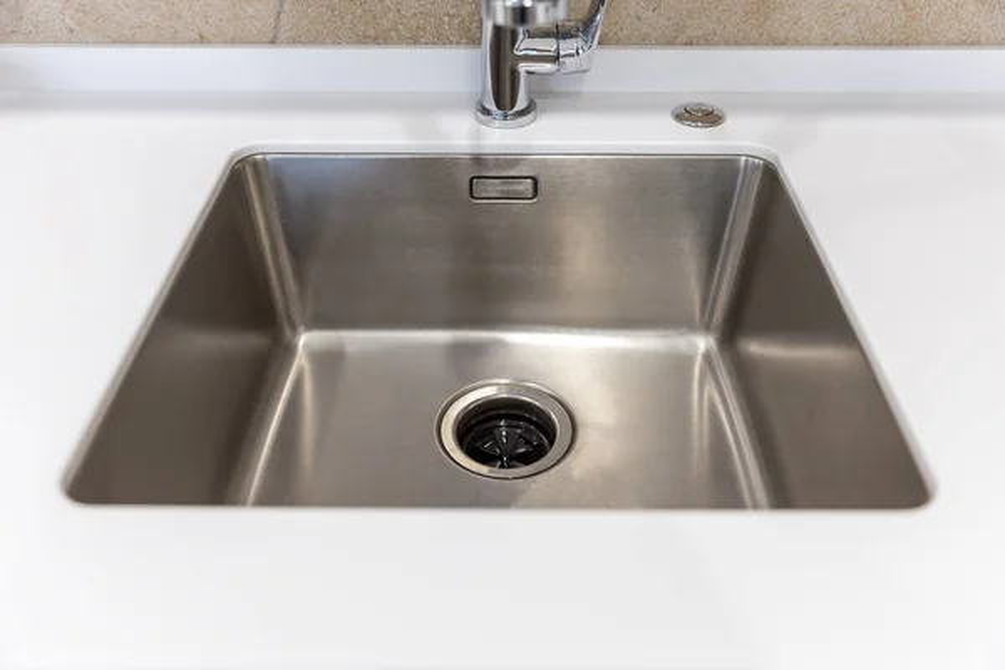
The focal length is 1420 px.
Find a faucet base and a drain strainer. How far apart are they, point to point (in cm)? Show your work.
Faucet base: at (506, 116), depth ~ 123.9 cm
Drain strainer: at (505, 429), depth ~ 125.1 cm
Offset in the image plane ~ 27.4 cm
Depth offset = 125.1 - 123.9 = 1.2 cm
Total distance = sqrt(offset in the image plane**2 + depth offset**2) = sqrt(27.4**2 + 1.2**2) = 27.4 cm
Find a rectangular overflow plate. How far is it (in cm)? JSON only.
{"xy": [505, 190], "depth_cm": 124.6}
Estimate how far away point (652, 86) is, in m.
1.302
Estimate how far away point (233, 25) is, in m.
1.276
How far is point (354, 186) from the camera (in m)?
1.239
